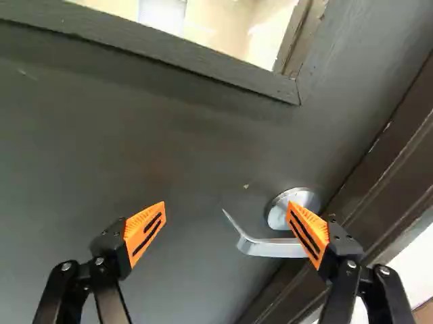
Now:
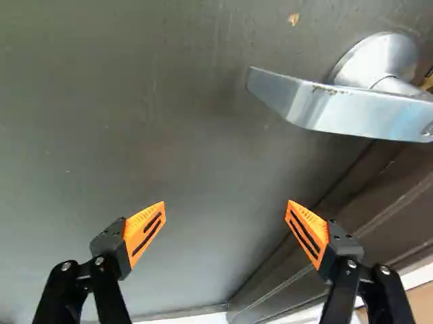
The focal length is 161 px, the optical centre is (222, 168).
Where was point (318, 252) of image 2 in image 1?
on the gripper
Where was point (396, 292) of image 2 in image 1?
on the gripper
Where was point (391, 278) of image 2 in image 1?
on the gripper
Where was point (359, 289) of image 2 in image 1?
on the gripper
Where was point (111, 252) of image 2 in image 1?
on the gripper
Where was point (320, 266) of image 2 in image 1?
on the gripper
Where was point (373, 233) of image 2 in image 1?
[302, 283]
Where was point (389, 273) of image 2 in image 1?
on the gripper
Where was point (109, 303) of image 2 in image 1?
on the gripper
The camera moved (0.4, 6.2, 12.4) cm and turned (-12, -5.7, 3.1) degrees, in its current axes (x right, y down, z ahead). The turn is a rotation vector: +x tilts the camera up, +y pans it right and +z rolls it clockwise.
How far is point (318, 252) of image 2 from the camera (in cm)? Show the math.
In image 1: it moves with the camera, so can't triangulate
Depth: about 12.2 cm
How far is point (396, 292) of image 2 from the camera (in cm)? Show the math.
In image 1: it moves with the camera, so can't triangulate
Depth: about 8.4 cm
